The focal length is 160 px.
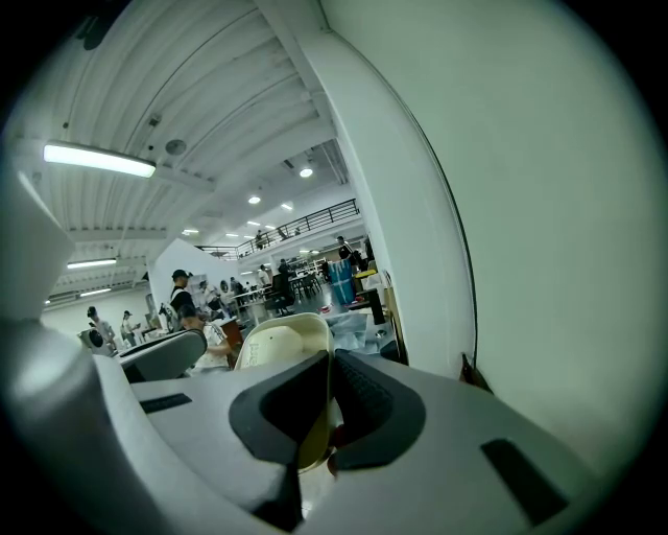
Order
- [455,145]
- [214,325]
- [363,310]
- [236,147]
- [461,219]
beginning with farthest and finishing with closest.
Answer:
[236,147], [214,325], [363,310], [461,219], [455,145]

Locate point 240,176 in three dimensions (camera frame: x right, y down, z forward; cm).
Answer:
(-135.3, -131.4, 184.9)

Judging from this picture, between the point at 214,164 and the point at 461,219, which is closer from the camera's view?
the point at 461,219

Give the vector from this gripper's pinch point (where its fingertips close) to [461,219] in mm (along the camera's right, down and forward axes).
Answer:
(368, -192, 263)

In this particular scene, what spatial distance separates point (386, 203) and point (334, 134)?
71.97 inches

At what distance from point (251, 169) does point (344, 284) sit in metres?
2.58

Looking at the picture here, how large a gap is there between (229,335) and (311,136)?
290.6 cm

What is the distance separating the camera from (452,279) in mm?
422

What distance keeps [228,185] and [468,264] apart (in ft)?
9.13

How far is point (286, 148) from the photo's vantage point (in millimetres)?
1683

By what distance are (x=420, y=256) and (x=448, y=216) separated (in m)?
0.15

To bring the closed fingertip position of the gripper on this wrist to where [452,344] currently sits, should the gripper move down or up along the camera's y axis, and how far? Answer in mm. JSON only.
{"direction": "down", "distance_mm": 206}

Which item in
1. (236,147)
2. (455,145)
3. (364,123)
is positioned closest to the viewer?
(455,145)

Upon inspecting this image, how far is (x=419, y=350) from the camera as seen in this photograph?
1.526ft

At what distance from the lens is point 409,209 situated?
1.424 ft

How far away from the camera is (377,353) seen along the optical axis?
516mm

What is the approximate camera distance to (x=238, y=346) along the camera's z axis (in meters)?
2.06

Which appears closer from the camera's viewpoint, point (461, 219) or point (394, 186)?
point (461, 219)

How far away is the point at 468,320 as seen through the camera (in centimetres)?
41.7

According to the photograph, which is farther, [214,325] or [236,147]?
[236,147]

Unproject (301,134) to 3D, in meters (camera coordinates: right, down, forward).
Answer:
(-0.435, -1.687, 1.602)

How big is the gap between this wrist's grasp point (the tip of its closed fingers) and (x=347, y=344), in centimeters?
85.8

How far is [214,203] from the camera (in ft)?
7.15

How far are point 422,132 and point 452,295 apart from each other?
0.53 m

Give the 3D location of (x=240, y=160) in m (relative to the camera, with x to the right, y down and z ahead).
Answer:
(-1.349, -1.533, 1.772)

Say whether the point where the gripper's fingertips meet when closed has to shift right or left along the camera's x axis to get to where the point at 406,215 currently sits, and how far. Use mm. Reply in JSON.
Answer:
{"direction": "right", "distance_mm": 220}

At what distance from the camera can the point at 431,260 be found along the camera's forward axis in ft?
1.42
